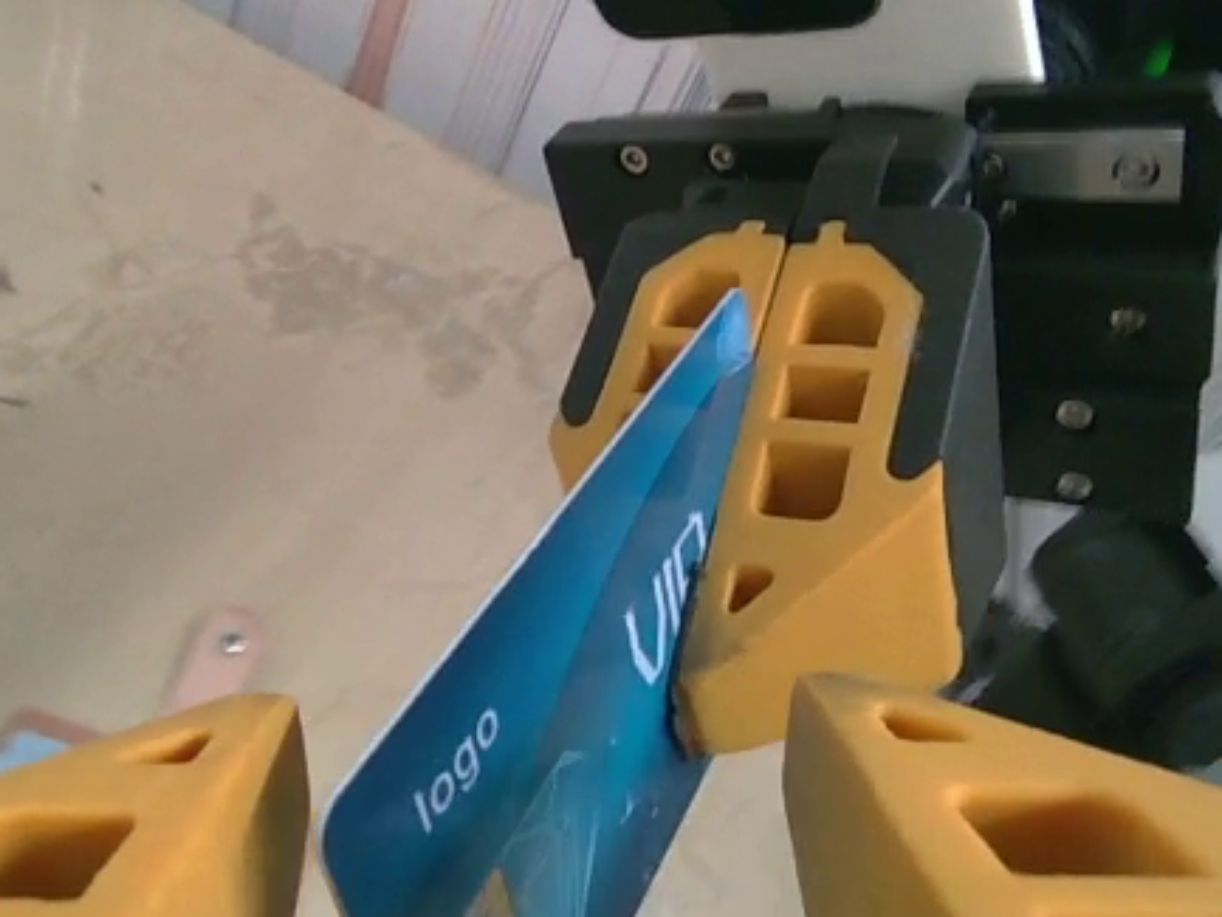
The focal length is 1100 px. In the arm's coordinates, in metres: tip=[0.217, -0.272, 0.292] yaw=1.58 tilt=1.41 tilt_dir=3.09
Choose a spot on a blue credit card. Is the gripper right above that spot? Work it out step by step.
Blue credit card: pixel (500, 828)
Where the gripper would land: (508, 770)
Gap right in the picture ≈ 0.002 m
Gap up in the picture ≈ -0.002 m
Picture right, in the arm's axes = (cos(yaw), sin(yaw)) = (cos(1.58), sin(1.58)) = (-0.009, 1.000)
Picture up, in the arm's axes = (-sin(yaw), cos(yaw)) = (-1.000, -0.009)
Move = gap right × picture right + gap up × picture up = 0.002 × (-0.009, 1.000) + (-0.002) × (-1.000, -0.009) = (0.002, 0.002) m
Target = tip + move = (0.217, -0.272) + (0.002, 0.002) = (0.219, -0.270) m
Length of the move = √(0.002² + 0.002²) = 0.003 m
Lined up (within 0.02 m)? 0.003 < 0.02, so yes
